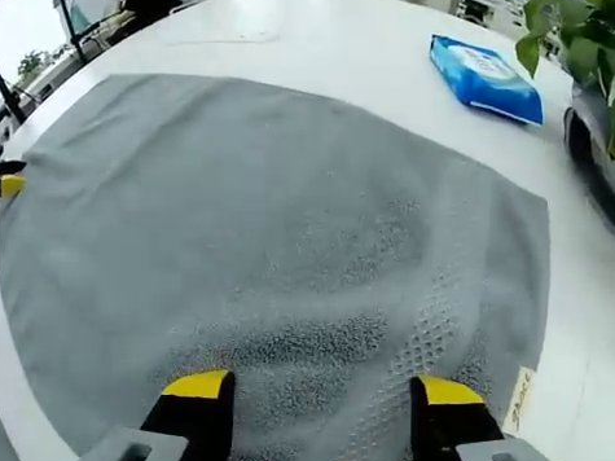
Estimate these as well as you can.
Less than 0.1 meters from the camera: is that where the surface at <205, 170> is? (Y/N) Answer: N.
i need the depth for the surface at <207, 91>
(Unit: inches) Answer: The camera is 10.3 inches from the surface at <207, 91>.
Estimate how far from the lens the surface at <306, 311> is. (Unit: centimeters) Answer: The camera is 12.3 centimeters from the surface at <306, 311>.
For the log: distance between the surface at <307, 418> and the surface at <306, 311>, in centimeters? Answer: Best guess: 4.9 centimeters.
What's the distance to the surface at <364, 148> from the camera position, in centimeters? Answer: Depth: 19.0 centimeters.
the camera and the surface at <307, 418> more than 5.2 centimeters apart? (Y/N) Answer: Y.
